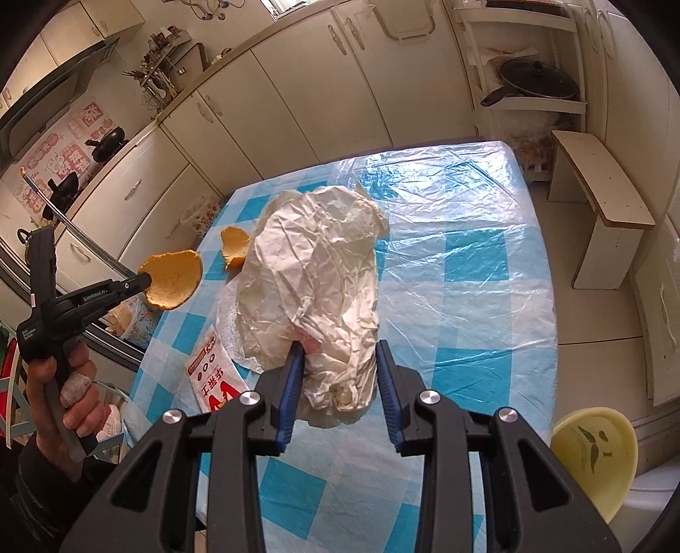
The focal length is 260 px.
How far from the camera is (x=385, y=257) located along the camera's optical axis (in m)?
0.241

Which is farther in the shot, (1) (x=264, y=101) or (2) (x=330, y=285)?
(1) (x=264, y=101)

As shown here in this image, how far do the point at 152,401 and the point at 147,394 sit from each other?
2.2 cm

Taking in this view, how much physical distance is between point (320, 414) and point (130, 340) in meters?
1.161

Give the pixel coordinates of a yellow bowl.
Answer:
[595, 451]

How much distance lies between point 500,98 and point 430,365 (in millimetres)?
721

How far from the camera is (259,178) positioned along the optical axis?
1.333 m

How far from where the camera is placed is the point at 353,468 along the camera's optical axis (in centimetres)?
14.8

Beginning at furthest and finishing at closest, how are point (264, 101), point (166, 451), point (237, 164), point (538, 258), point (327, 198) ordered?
point (237, 164) > point (264, 101) > point (538, 258) > point (327, 198) > point (166, 451)

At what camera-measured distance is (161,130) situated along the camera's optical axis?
1028mm

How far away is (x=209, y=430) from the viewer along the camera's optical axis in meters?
0.064

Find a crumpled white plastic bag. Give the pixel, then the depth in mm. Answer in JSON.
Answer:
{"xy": [314, 272], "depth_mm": 113}

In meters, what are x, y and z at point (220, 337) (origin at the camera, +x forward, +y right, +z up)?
(0.273, -0.137, -0.060)

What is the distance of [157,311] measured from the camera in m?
0.982

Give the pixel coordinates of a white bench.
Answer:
[603,199]

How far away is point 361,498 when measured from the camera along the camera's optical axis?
0.132 m

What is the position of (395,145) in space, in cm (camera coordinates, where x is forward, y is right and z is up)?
(98.9, 23.3, 59.7)

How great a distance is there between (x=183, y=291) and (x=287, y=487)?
8.82 inches

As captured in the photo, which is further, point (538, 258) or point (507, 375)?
point (538, 258)

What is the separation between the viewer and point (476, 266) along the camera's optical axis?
19.5 cm
